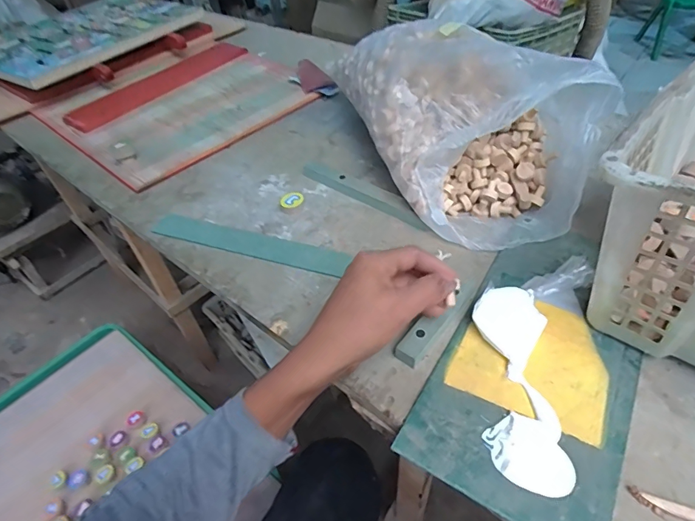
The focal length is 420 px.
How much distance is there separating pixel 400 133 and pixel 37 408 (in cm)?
89.2

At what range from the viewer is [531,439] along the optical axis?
1.024 feet

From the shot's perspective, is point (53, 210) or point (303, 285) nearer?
point (303, 285)

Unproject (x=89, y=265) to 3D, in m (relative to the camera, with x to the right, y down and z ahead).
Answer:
(-0.955, 0.019, 1.563)

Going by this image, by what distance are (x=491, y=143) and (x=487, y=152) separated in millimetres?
17

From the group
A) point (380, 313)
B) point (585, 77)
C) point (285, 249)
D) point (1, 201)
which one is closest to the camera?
point (380, 313)

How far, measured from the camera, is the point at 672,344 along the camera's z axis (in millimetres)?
335

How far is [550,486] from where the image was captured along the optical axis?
29.3 cm

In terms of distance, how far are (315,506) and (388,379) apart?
251mm

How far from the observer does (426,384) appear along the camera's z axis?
357mm

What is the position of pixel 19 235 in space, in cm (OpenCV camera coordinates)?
(-103.5, -8.0, 133.7)

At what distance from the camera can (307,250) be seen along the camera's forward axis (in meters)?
0.479

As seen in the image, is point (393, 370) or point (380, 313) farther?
point (393, 370)

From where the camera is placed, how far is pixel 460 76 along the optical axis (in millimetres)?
497

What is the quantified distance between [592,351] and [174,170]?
0.556 meters

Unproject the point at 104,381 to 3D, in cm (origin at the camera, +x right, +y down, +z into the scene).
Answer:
(-49.8, 24.7, 86.7)

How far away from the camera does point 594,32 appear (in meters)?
1.408

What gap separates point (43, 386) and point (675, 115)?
1.128m

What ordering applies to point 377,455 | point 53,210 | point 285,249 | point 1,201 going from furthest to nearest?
point 53,210 > point 1,201 > point 377,455 > point 285,249

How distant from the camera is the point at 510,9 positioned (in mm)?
1017

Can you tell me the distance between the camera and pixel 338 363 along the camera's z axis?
0.314 meters

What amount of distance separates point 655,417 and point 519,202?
9.66 inches

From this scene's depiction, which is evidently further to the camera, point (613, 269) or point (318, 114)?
point (318, 114)
